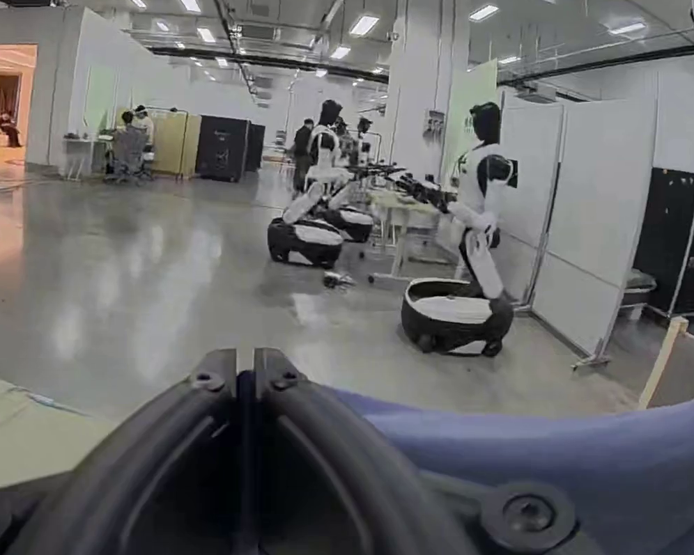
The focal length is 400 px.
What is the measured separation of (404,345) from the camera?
2595 millimetres

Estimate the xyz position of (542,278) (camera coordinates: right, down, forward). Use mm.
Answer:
(1677, 82, 3224)

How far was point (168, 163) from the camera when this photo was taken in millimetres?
6867

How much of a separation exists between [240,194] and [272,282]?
3755 millimetres

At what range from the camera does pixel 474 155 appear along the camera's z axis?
232.6 centimetres

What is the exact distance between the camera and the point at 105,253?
296.4 cm

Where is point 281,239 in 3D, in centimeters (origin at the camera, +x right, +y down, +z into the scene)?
(-58.7, -34.4, 355.5)

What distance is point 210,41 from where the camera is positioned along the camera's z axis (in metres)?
6.70

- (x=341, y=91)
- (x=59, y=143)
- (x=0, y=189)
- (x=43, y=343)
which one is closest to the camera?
(x=43, y=343)

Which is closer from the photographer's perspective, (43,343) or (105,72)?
(43,343)

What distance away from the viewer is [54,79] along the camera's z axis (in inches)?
180.30

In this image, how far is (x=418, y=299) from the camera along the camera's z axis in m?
2.60

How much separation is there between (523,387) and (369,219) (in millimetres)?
3003

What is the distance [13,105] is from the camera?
15.782 feet

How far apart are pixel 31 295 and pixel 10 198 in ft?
9.48

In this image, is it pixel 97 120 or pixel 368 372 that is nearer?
pixel 368 372

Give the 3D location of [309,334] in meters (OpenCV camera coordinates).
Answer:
(-0.225, 0.365, 2.525)

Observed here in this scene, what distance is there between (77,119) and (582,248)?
705.9 centimetres

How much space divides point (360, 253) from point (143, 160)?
427.5 cm

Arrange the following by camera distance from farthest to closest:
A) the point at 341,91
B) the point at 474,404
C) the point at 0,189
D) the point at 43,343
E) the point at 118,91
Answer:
the point at 341,91 > the point at 118,91 > the point at 0,189 > the point at 474,404 > the point at 43,343

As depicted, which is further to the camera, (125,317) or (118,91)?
(118,91)

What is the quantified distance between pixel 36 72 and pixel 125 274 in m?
5.04

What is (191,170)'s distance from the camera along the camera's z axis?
23.466 feet
